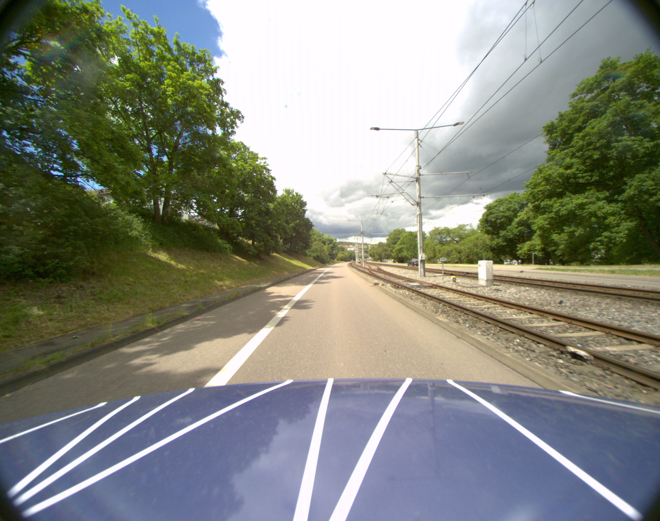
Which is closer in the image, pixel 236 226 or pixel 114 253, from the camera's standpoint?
pixel 114 253

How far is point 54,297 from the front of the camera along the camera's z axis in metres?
6.22

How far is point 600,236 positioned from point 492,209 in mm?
38039

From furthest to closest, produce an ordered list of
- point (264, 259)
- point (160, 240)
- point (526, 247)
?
point (526, 247), point (264, 259), point (160, 240)

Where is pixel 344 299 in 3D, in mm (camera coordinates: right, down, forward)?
(555, 1558, 10026)

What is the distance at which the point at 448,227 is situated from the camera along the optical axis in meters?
56.0

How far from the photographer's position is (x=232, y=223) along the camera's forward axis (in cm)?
1780

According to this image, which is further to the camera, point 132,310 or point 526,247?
point 526,247

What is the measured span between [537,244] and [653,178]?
34.9m

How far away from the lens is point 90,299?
269 inches

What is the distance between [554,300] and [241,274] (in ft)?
54.9

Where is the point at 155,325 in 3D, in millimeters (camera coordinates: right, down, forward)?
(-4110, 1466, 5424)

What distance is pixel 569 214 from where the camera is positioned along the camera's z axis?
20.0 metres

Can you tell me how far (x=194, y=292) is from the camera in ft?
32.9

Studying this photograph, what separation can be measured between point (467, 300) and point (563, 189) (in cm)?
2222

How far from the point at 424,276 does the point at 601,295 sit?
9.47m

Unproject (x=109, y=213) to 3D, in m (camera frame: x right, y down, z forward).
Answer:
(-7.21, -1.62, 7.53)

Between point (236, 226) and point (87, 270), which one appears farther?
point (236, 226)

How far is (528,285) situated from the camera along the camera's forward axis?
38.8ft

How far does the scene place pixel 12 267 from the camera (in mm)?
5424

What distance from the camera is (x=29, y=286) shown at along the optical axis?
611cm

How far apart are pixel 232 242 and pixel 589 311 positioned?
26804 mm

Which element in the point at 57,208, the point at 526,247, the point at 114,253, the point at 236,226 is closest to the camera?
the point at 57,208
